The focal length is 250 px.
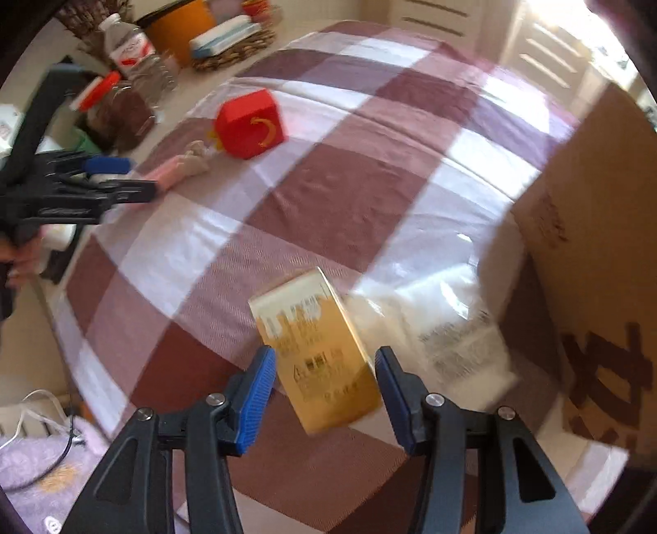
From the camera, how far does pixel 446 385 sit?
121mm

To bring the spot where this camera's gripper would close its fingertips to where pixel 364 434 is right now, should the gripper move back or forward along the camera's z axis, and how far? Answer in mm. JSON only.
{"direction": "forward", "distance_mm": 20}

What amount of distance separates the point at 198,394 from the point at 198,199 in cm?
17.3

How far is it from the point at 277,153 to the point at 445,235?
0.164 metres

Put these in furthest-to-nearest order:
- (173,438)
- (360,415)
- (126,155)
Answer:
(126,155)
(360,415)
(173,438)

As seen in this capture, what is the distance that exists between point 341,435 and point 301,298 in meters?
0.102

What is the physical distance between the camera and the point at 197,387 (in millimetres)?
168

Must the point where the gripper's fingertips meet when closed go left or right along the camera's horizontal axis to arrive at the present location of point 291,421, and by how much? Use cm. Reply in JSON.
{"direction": "left", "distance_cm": 2.3}

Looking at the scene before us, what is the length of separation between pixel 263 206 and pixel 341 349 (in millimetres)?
136

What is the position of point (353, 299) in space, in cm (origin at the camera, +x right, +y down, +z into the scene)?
(2.1, 1.0, 17.2)

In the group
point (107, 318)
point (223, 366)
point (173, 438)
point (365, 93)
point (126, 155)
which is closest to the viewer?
point (173, 438)

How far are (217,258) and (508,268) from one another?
23.7cm

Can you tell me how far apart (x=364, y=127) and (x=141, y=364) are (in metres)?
0.306

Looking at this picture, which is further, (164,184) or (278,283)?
(164,184)

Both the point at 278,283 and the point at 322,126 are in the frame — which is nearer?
the point at 278,283

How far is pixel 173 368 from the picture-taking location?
17.4cm

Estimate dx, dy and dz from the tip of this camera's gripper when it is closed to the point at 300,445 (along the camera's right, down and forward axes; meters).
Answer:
(-0.017, 0.077, 0.022)

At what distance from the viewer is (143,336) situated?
183 millimetres

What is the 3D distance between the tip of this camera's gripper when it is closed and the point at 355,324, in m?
0.044

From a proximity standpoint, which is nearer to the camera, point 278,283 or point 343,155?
point 278,283

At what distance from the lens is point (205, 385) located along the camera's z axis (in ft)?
0.552

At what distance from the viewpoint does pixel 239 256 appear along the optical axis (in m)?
0.189

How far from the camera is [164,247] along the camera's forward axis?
0.660 feet

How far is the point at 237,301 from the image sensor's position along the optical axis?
0.592 ft

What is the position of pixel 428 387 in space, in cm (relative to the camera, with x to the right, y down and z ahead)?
(5.9, 5.8, 12.5)

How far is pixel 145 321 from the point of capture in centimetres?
18.6

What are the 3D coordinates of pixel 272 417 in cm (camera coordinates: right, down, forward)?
(-3.6, 9.4, 15.8)
